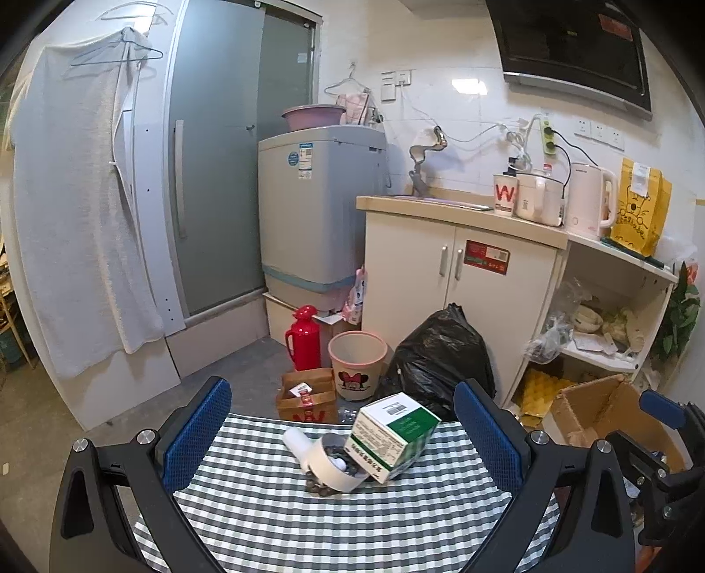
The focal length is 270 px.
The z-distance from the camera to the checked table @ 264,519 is 9.7 in.
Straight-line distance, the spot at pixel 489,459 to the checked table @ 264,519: 12.3 in.
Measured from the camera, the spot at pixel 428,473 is 12.4 in away.
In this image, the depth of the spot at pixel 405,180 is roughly 48.4 in.
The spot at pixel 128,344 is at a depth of 32.7 in.
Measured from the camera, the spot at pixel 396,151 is 47.1 in away.
